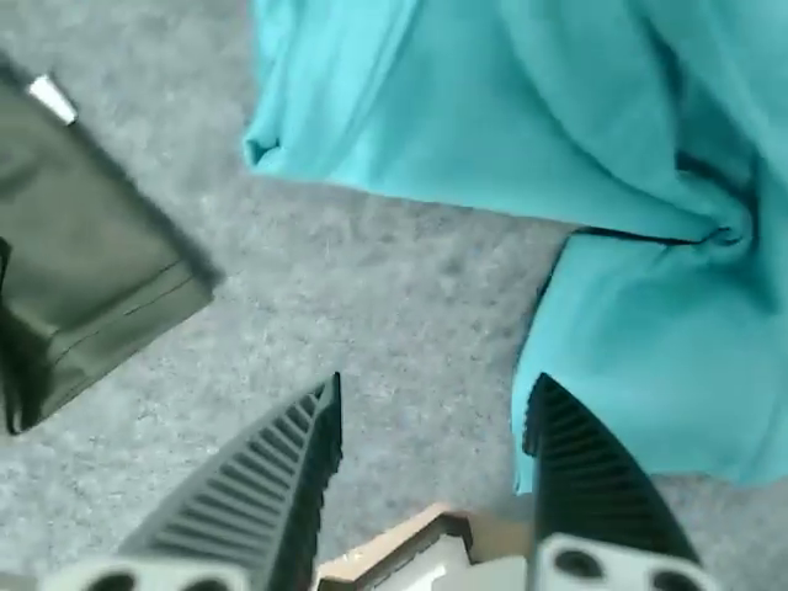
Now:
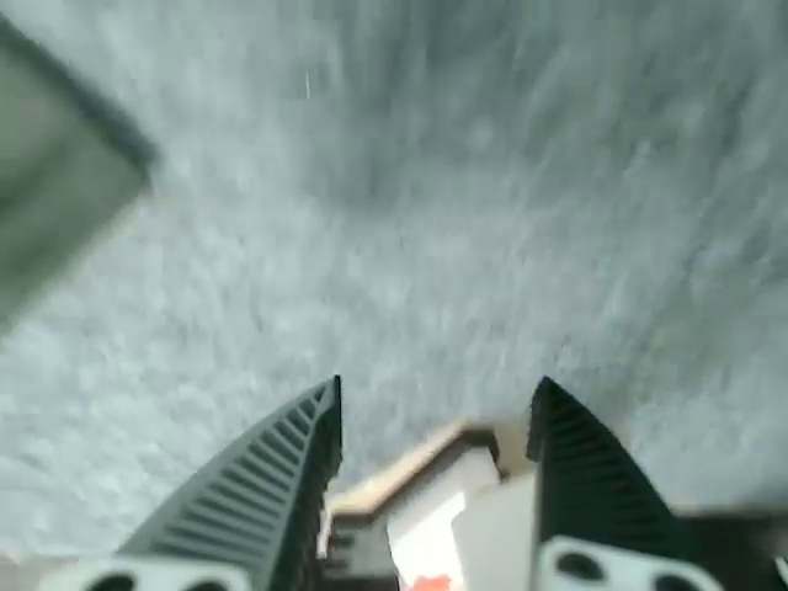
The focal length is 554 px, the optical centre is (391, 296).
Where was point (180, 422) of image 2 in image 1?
hidden
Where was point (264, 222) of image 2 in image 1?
[289, 326]
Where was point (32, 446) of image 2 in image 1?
[88, 484]
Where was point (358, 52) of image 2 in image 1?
[366, 217]
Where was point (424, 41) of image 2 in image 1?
[412, 213]
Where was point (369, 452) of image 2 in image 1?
[356, 525]
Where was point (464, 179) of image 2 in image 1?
[441, 307]
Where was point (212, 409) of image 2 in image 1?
hidden
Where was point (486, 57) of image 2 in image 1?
[457, 225]
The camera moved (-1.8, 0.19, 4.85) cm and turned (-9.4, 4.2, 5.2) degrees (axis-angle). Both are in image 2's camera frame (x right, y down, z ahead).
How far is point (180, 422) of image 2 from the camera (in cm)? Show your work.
Match in image 1: hidden, so can't triangulate
Depth by eye ≈ 19.0 cm
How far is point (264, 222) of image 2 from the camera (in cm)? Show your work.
Match in image 1: (289, 326)
Lens distortion: small
Without the rotation = (289, 326) rotated by (9.4, -4.2, -5.2) degrees = (245, 246)
Disparity in y = 246 - 222 = 24 px
Pixels from centre = 246 - 296 = -50 px
Depth = (focal length · move down - pixels from centre · move ahead) / disparity = (554 · 0.19 - (-50) · 4.85) / 24 = (105.26 - (-242.5)) / 24 = 347.76 / 24 = 14.5 cm
